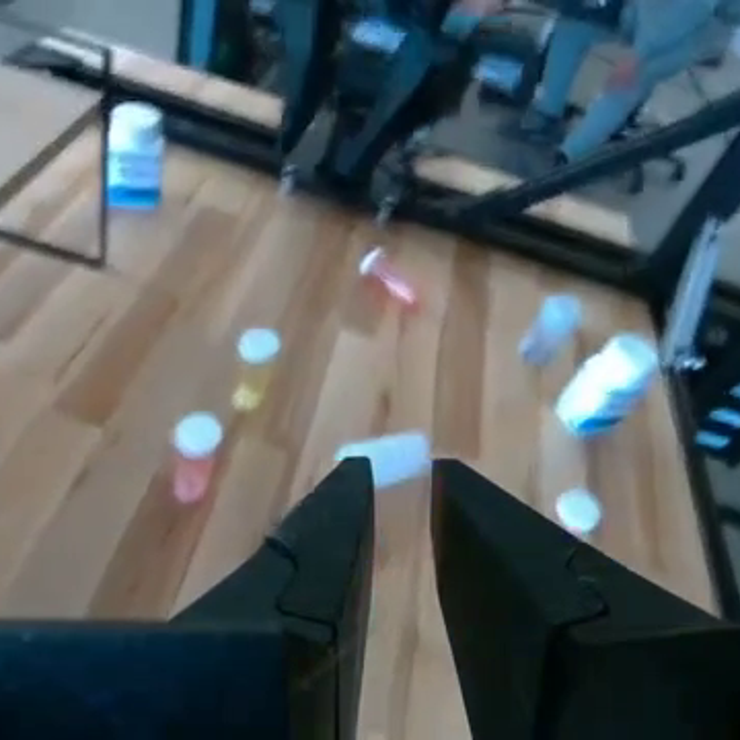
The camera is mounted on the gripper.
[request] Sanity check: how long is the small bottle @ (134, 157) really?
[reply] Somewhere around 91 millimeters.
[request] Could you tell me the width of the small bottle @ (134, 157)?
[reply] 47 millimeters wide.
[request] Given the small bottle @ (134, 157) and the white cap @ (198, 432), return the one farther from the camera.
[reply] I'd go with the small bottle.
